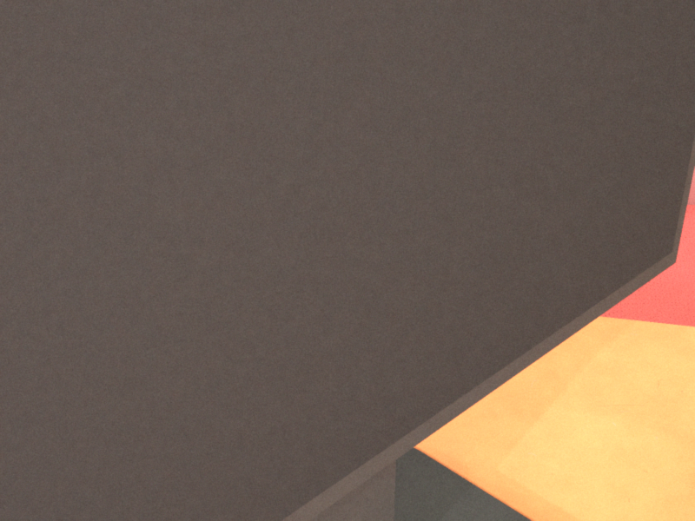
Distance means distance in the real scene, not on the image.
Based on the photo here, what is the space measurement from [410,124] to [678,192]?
25.4 centimetres

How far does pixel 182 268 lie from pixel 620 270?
30.4 cm

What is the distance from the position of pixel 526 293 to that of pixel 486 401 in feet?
0.592

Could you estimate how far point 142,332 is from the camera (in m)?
0.292

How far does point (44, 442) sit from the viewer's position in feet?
0.920

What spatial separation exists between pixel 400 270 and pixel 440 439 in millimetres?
239

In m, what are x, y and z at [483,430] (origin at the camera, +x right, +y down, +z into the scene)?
(0.084, 0.105, 0.597)

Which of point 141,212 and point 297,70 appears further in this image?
point 297,70

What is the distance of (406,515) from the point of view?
520 millimetres

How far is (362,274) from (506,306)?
0.112m

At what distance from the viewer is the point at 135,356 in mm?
294

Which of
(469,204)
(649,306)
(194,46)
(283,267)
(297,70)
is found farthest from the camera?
(649,306)

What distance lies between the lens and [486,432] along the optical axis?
595 millimetres

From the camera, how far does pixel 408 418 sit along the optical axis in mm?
422

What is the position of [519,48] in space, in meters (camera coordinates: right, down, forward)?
(0.068, -0.084, 0.382)

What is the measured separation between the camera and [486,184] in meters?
0.399

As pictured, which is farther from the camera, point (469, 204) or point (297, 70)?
point (469, 204)

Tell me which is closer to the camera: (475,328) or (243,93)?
(243,93)

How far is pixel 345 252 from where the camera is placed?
349mm

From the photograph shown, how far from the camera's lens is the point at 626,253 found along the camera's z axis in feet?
1.718

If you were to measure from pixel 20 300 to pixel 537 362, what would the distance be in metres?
0.460

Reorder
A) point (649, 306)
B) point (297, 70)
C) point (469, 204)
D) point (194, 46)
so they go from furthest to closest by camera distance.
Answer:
point (649, 306) > point (469, 204) > point (297, 70) > point (194, 46)

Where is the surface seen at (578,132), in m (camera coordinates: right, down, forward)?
(0.105, -0.058, 0.439)
